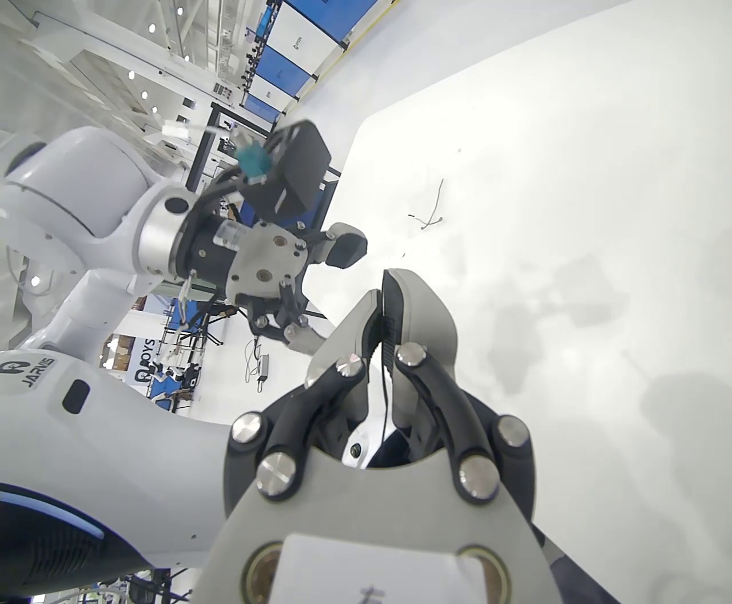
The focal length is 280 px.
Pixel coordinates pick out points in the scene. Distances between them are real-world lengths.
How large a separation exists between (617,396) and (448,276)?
23.8cm

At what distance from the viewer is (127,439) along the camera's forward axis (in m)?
0.330

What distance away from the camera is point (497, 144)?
0.410 m

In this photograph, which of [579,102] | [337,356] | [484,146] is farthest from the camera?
[484,146]

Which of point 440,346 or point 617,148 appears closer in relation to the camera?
point 440,346

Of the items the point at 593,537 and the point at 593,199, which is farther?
the point at 593,199

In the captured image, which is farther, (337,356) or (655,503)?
(655,503)

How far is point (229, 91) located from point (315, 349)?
234.51 inches

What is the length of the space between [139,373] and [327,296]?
15.816 ft

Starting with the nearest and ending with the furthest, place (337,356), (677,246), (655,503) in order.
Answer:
(337,356) → (655,503) → (677,246)

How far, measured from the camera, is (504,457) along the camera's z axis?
0.214ft

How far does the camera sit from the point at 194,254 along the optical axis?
20.6 cm

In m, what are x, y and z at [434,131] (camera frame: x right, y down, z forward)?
(0.123, -0.316, 0.542)

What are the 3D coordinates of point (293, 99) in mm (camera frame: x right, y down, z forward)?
(-1429, -3424, 4802)

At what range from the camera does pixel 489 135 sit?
1.394 feet

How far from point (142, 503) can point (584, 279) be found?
570 millimetres

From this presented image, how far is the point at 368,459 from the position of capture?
87.9cm

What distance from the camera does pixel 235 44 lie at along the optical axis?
4.404m

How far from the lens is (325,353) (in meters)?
0.091

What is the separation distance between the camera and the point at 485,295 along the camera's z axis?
36.0 centimetres

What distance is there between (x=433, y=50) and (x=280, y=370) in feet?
9.220

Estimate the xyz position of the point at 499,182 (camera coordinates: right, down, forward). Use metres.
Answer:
(0.181, -0.154, 0.389)

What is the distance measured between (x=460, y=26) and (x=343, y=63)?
8.173 feet
